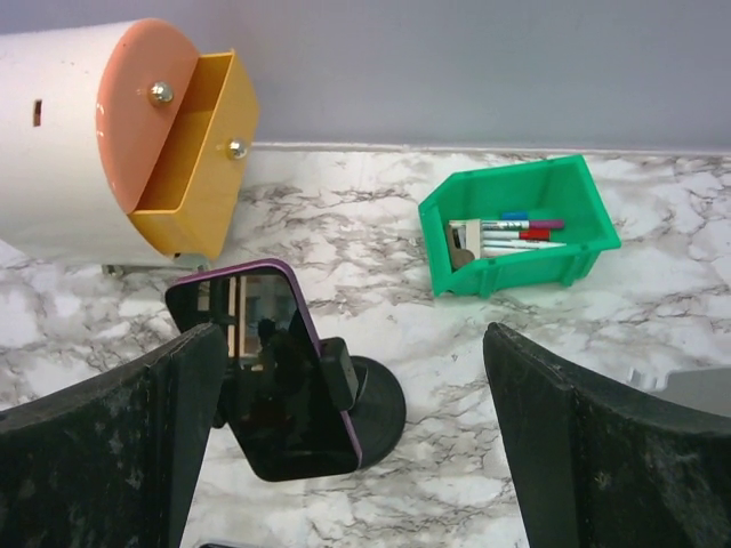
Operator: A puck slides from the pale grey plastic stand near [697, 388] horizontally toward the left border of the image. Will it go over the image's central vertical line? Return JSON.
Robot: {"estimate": "yes"}
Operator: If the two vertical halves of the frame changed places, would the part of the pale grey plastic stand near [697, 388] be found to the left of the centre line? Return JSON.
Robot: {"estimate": "yes"}
